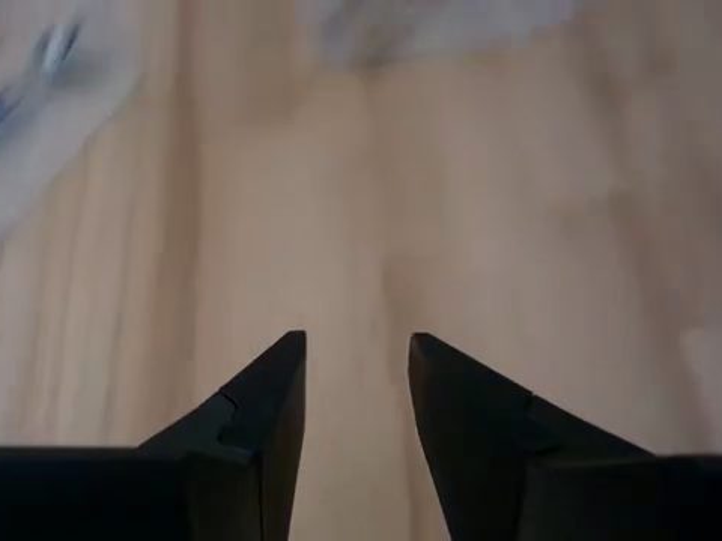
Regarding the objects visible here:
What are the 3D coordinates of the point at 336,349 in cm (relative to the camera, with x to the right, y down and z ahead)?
(-1.4, 4.2, 25.9)

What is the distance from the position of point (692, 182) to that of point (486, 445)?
0.892 ft

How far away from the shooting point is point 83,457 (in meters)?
0.034

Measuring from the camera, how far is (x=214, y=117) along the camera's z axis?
12.89 inches

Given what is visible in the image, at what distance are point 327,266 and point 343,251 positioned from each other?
1.3 cm

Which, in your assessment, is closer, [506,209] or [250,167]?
[506,209]

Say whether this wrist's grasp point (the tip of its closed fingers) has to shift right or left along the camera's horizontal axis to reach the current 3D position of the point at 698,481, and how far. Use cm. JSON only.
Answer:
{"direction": "right", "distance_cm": 2.4}

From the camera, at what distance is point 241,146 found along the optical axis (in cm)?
31.6

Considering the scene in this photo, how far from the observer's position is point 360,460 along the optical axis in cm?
23.7

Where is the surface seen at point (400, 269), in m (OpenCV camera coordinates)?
(0.021, 0.000, 0.273)

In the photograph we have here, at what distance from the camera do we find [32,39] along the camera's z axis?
1.240ft

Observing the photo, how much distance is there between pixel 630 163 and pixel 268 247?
0.211m

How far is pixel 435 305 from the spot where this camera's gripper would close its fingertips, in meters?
0.158

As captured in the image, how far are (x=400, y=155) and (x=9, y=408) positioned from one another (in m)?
0.274

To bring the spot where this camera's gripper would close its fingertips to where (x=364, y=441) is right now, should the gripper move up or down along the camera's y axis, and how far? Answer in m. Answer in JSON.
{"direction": "down", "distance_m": 0.064}

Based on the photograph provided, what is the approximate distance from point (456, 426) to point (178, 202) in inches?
10.57

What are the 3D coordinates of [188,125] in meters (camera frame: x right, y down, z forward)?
(-0.119, -0.100, 0.327)

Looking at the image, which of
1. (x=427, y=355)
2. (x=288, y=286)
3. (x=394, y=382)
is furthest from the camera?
(x=288, y=286)

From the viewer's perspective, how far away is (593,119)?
0.978 ft

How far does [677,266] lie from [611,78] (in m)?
0.125

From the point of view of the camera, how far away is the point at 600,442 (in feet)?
0.207

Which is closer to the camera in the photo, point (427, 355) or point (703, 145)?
point (427, 355)

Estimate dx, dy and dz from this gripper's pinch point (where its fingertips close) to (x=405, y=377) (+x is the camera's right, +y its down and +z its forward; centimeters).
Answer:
(2.1, 3.5, 14.1)

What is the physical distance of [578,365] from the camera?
246mm

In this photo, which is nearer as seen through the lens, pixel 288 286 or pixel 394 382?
pixel 394 382

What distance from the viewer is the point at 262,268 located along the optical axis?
28.1 cm

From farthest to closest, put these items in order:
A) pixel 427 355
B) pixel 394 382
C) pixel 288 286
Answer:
pixel 288 286, pixel 394 382, pixel 427 355
